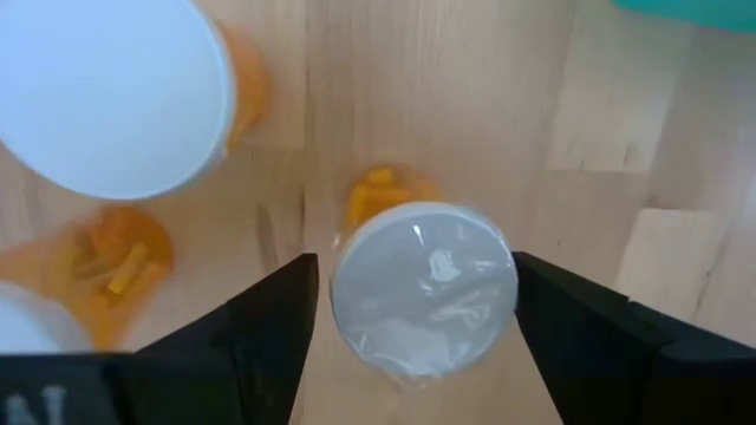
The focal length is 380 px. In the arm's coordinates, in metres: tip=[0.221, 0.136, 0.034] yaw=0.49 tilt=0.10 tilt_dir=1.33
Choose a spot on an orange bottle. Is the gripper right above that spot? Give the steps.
Orange bottle: at (422, 289)
Going straight down, the gripper lands at: (414, 278)
Gap right in the image ≈ -0.001 m
Gap up in the image ≈ 0.006 m (measured parallel to the ground, though from here the point appears below the landing spot)
Image right, in the arm's axes = (cos(yaw), sin(yaw)) = (cos(0.49), sin(0.49)) = (0.882, 0.471)
Image up, in the arm's axes = (-sin(yaw), cos(yaw)) = (-0.471, 0.882)
Move = gap right × image right + gap up × image up = -0.001 × (0.882, 0.471) + 0.006 × (-0.471, 0.882) = (-0.004, 0.005) m
New position = tip + move = (0.221, 0.136) + (-0.004, 0.005) = (0.217, 0.141) m
Distance to move = √((-0.004)² + 0.005²) = 0.006 m
Lined up (within 0.02 m)? 0.006 < 0.02, so yes
